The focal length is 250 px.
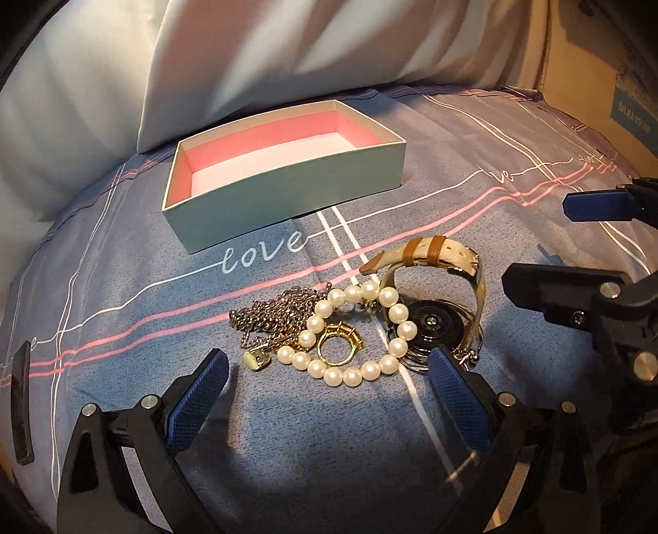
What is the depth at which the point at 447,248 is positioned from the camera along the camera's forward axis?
0.10 meters

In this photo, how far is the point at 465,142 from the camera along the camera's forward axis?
26.1 centimetres

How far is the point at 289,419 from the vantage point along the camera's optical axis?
0.347ft

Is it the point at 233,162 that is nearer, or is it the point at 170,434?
the point at 170,434

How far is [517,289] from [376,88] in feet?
1.64

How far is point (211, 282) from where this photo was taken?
16.3cm

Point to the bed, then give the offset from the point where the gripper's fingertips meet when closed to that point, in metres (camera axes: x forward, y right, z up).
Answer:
(411,431), offset (-0.033, 0.039, -0.038)

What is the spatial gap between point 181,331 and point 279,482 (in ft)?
0.36

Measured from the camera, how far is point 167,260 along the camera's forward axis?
0.594 ft

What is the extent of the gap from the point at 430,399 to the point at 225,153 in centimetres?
31.7

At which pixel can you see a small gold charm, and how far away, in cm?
(257, 360), 12.6 cm

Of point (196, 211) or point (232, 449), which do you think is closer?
point (232, 449)

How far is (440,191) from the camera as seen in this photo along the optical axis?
8.08 inches

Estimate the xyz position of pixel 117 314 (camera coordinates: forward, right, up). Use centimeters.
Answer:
(15.3, -17.5, -3.2)

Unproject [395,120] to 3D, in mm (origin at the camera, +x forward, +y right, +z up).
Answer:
(308, 98, 227)

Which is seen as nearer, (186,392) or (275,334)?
(186,392)

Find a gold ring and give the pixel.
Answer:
(339, 343)

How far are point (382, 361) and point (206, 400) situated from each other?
0.270 ft

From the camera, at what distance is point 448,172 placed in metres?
0.22

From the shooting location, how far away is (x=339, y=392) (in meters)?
0.12
